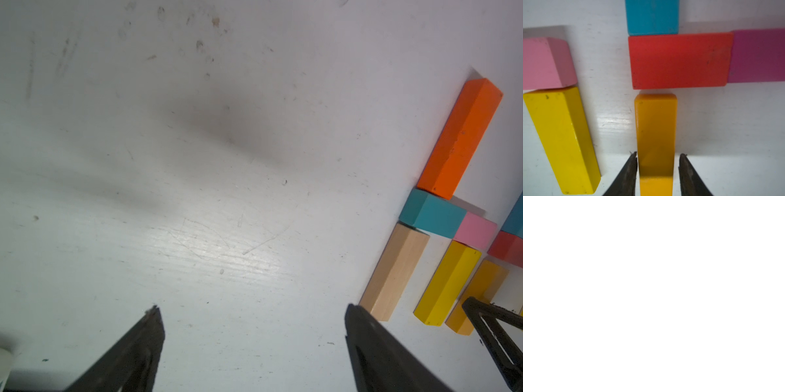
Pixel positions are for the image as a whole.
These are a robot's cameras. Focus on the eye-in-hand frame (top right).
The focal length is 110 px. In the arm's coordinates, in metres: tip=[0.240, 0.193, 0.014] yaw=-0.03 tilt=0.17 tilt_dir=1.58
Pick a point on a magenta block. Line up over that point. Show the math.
Magenta block: pixel (772, 54)
Where the gripper would land: (655, 160)
Error right in the image: about 0.067 m
Error up in the image: about 0.081 m
Image right, in the arm's axes = (cos(yaw), sin(yaw)) = (cos(-0.03), sin(-0.03)) = (1.000, -0.030)
Image up, in the arm's axes = (-sin(yaw), cos(yaw)) = (0.030, 1.000)
Move = error right * image right + error up * image up = 0.067 * (1.000, -0.030) + 0.081 * (0.030, 1.000) = (0.069, 0.079) m
New position = tip + move = (0.240, 0.193) + (0.069, 0.079) = (0.309, 0.272) m
Distance to move = sqrt(0.069^2 + 0.079^2) = 0.105 m
Lined up to begin with (within 0.02 m)? 0.105 >= 0.02, so no
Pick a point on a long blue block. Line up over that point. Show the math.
Long blue block: pixel (652, 16)
Where the gripper would land: (655, 160)
Error right in the image: about -0.003 m
Error up in the image: about 0.098 m
Image right, in the arm's axes = (cos(yaw), sin(yaw)) = (cos(-0.03), sin(-0.03)) = (1.000, -0.030)
Image up, in the arm's axes = (-sin(yaw), cos(yaw)) = (0.030, 1.000)
Move = error right * image right + error up * image up = -0.003 * (1.000, -0.030) + 0.098 * (0.030, 1.000) = (0.000, 0.098) m
New position = tip + move = (0.240, 0.193) + (0.000, 0.098) = (0.240, 0.291) m
Distance to move = sqrt(0.000^2 + 0.098^2) = 0.098 m
Lined up to begin with (within 0.02 m)? 0.098 >= 0.02, so no
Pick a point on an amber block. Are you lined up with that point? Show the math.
Amber block: pixel (656, 129)
Where the gripper would land: (655, 160)
Error right in the image: about 0.000 m
Error up in the image: about 0.034 m
Image right, in the arm's axes = (cos(yaw), sin(yaw)) = (cos(-0.03), sin(-0.03)) = (1.000, -0.030)
Image up, in the arm's axes = (-sin(yaw), cos(yaw)) = (0.030, 1.000)
Move = error right * image right + error up * image up = 0.000 * (1.000, -0.030) + 0.034 * (0.030, 1.000) = (0.001, 0.034) m
New position = tip + move = (0.240, 0.193) + (0.001, 0.034) = (0.241, 0.227) m
Distance to move = sqrt(0.001^2 + 0.034^2) = 0.034 m
Lined up (within 0.02 m)? 0.034 >= 0.02, so no
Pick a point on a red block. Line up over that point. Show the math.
Red block: pixel (680, 61)
Where the gripper would land: (655, 160)
Error right in the image: about 0.014 m
Error up in the image: about 0.077 m
Image right, in the arm's axes = (cos(yaw), sin(yaw)) = (cos(-0.03), sin(-0.03)) = (1.000, -0.030)
Image up, in the arm's axes = (-sin(yaw), cos(yaw)) = (0.030, 1.000)
Move = error right * image right + error up * image up = 0.014 * (1.000, -0.030) + 0.077 * (0.030, 1.000) = (0.016, 0.077) m
New position = tip + move = (0.240, 0.193) + (0.016, 0.077) = (0.256, 0.270) m
Distance to move = sqrt(0.016^2 + 0.077^2) = 0.079 m
Lined up to begin with (within 0.02 m)? 0.079 >= 0.02, so no
